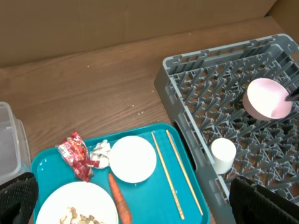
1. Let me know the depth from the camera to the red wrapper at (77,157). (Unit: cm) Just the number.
50.9
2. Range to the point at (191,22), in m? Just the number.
0.784
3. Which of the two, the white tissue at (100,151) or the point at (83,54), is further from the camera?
point at (83,54)
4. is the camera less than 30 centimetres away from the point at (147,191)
no
